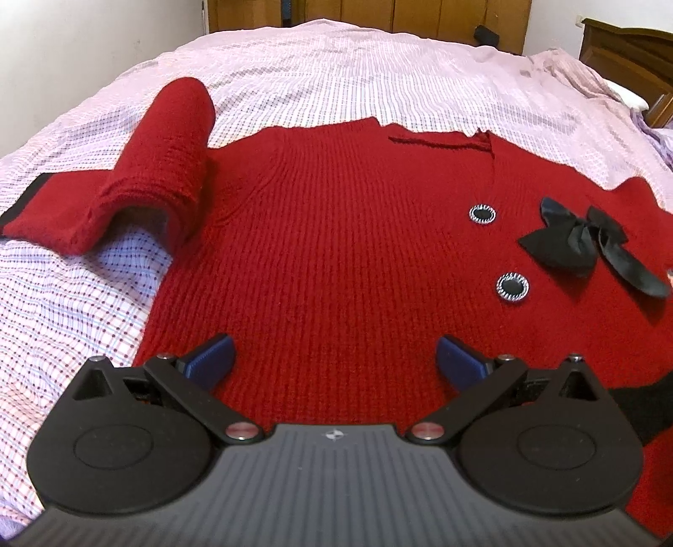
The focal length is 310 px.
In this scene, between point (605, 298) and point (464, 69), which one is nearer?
point (605, 298)

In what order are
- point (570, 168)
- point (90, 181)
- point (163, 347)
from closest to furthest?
point (163, 347) → point (90, 181) → point (570, 168)

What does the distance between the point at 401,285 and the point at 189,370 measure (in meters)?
0.13

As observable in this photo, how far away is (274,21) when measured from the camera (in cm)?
232.0

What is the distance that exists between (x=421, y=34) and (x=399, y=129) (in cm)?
257.4

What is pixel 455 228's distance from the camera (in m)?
0.22

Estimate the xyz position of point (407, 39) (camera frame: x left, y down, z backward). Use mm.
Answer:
(-265, -858, -918)

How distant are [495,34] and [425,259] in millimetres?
2920

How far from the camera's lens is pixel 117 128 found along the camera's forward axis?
313mm

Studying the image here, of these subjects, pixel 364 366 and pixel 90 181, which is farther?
pixel 90 181

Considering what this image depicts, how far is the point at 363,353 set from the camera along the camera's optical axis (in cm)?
15.8

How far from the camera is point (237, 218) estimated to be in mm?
222

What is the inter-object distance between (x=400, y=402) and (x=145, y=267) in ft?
0.57

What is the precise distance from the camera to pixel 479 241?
0.21m

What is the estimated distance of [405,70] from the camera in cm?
54.8

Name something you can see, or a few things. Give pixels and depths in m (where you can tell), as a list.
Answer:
- pink checked sheet (63, 303)
- black satin bow (581, 240): 0.212 m
- white wall (84, 42)
- red knitted cardigan (337, 236): 0.210 m

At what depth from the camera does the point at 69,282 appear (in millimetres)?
167

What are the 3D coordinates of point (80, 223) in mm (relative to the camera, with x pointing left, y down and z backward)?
(174, -31, -160)
